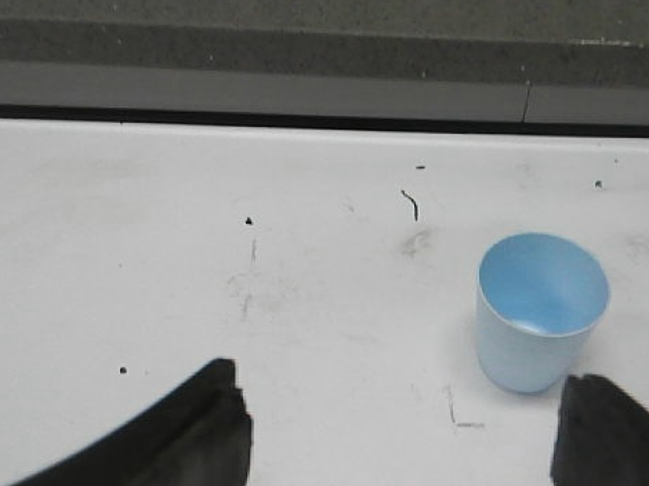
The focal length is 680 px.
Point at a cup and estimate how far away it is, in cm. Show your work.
Location: (543, 289)
Edges: (538, 390), (546, 233)
Size in the image = sqrt((546 - 538)^2 + (390 - 233)^2) = 157 px
Physical size ≈ 9.7 cm
Distance = focal length * physical size / size in the image = 680 * 9.7 / 157 = 42.0 cm
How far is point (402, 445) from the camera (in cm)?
40.2
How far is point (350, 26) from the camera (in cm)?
51.7
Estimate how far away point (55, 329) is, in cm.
44.2
